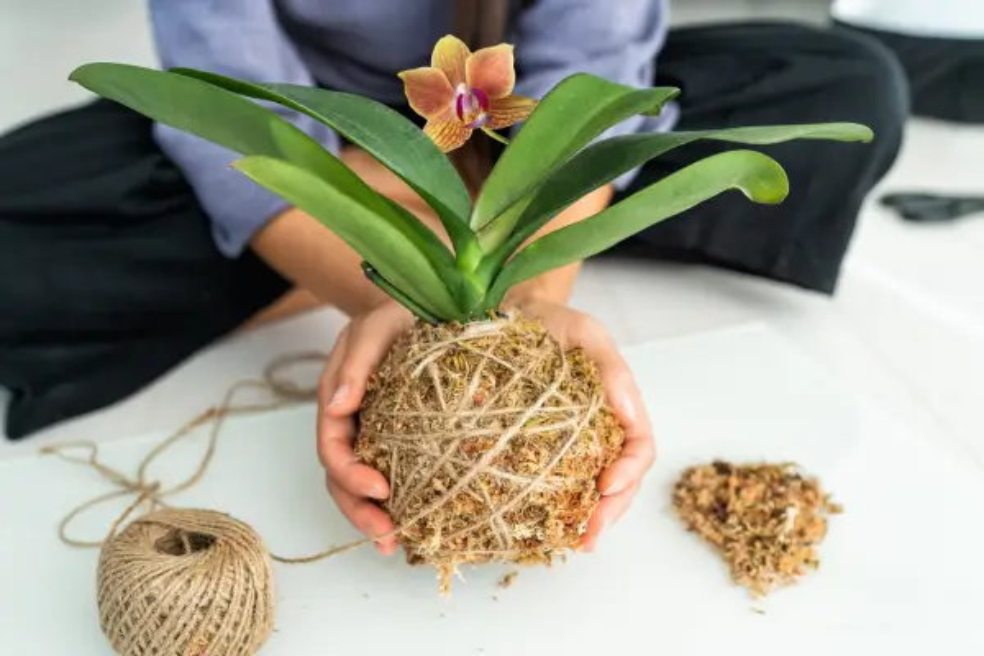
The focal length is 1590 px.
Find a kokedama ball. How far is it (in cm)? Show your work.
Location: (487, 441)
Edges: (419, 323), (553, 556)
Apparent span = √((553 − 419)² + (556 − 323)²) = 269 px
Real span ≈ 13.7 cm
Depth = focal length × real span / apparent span = 1590 × 13.7 / 269 = 81.0 cm
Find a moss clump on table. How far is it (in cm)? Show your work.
Location: (756, 519)
Edges: (676, 482), (817, 546)
Apparent span = √((817 − 676)² + (546 − 482)²) = 155 px
Real span ≈ 9.2 cm
Depth = focal length × real span / apparent span = 1590 × 9.2 / 155 = 94.4 cm
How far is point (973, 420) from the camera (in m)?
1.107
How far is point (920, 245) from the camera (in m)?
1.350
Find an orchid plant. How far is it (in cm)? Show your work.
Location: (425, 168)
Edges: (71, 76), (871, 135)
Apparent span = √((871 − 71)² + (135 − 76)²) = 802 px
Real span ≈ 38.8 cm
Depth = focal length × real span / apparent span = 1590 × 38.8 / 802 = 76.9 cm
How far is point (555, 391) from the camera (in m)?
0.810
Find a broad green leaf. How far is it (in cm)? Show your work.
Location: (617, 166)
Edges: (482, 232), (866, 127)
Apparent span = √((866 − 482)² + (232 − 127)²) = 398 px
Real span ≈ 19.8 cm
Depth = focal length × real span / apparent span = 1590 × 19.8 / 398 = 79.1 cm
